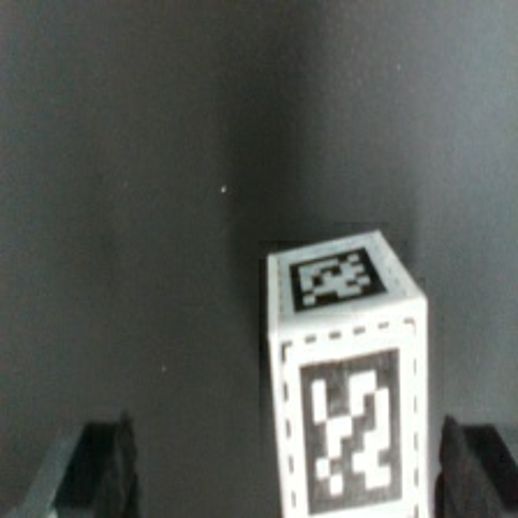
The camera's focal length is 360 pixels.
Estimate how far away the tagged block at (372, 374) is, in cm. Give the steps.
Physical size ≈ 3.0 cm
Opposite edges: (274, 374), (426, 374)
Size in the image = 426 - 274 = 152 px
Depth = focal length · physical size / size in the image = 360 · 3.0 / 152 = 7.1 cm
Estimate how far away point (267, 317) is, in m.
0.104
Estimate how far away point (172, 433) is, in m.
0.110
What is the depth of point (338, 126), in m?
0.095
